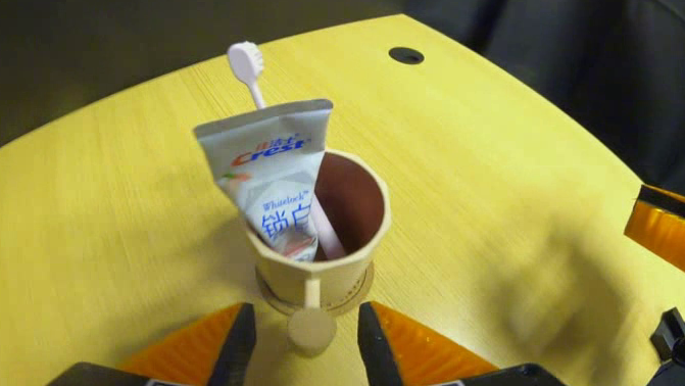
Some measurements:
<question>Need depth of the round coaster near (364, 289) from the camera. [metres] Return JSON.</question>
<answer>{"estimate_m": 0.23}</answer>
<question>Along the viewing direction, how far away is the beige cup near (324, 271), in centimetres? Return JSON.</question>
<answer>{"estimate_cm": 14}</answer>
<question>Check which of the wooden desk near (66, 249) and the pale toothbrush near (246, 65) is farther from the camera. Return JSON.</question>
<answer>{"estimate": "wooden desk"}</answer>
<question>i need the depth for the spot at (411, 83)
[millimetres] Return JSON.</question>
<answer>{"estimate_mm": 382}</answer>
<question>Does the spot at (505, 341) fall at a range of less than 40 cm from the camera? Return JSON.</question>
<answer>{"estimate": true}</answer>
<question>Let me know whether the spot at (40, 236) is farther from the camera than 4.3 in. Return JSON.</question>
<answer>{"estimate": true}</answer>
